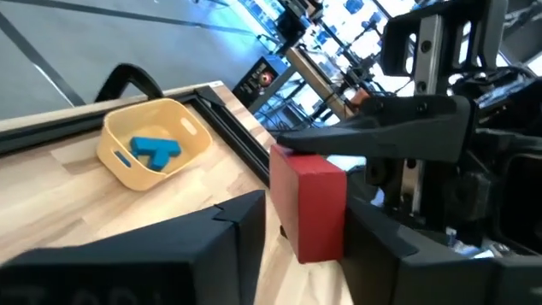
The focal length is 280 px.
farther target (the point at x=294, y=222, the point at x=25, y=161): the point at x=25, y=161
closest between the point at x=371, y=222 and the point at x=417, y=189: the point at x=371, y=222
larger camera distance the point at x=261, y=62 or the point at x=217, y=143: the point at x=261, y=62
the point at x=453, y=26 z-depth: 13.7 centimetres
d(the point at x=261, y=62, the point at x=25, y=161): 239.4 centimetres
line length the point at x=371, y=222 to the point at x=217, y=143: 51.1 centimetres
